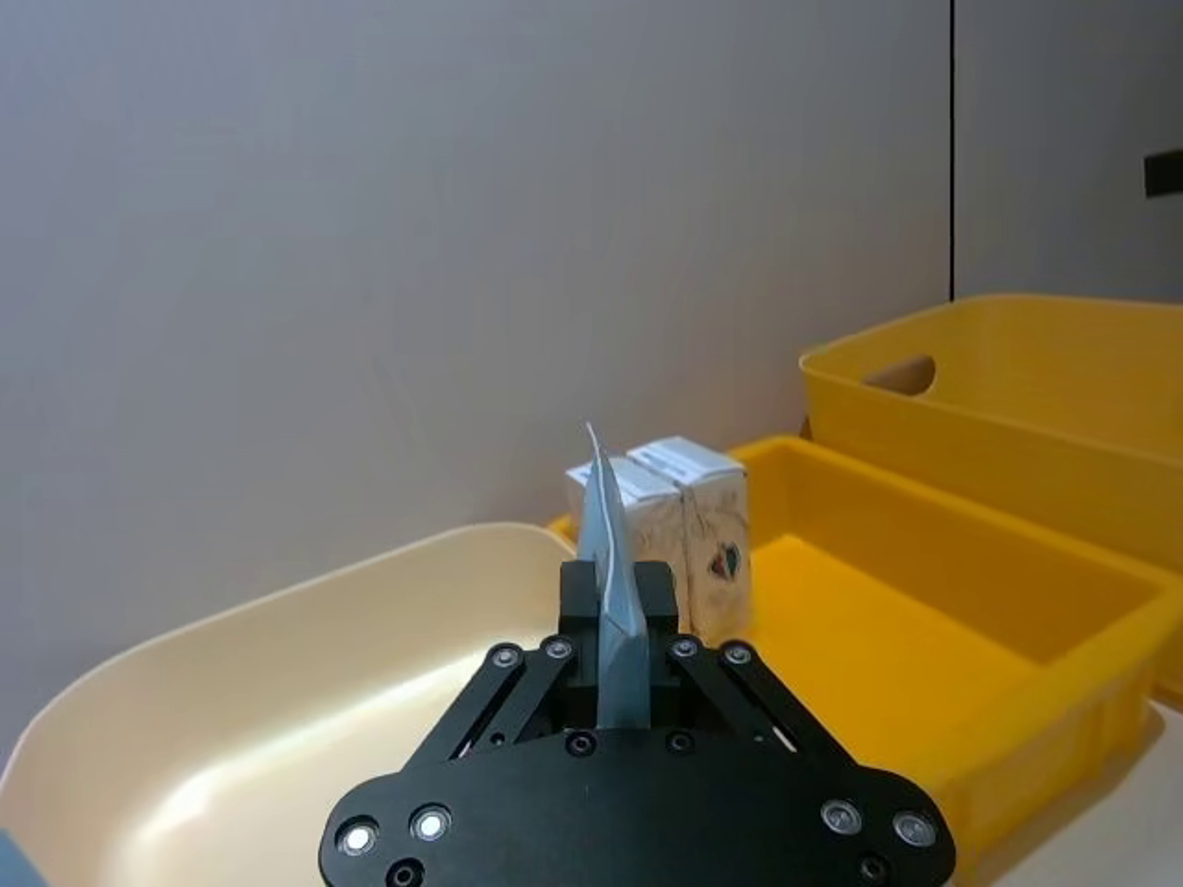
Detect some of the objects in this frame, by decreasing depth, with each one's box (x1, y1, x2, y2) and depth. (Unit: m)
- yellow plastic bin: [800, 296, 1183, 573], 0.505 m
- yellow plastic bin: [0, 525, 571, 887], 0.364 m
- yellow plastic bin: [732, 438, 1183, 880], 0.350 m

